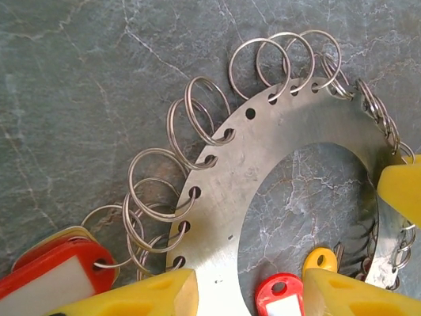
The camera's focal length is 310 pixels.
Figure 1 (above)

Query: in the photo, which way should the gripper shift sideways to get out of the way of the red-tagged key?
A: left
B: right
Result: A
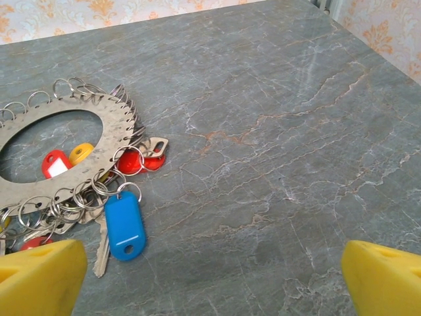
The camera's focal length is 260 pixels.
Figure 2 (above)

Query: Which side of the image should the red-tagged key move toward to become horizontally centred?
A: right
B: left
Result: A
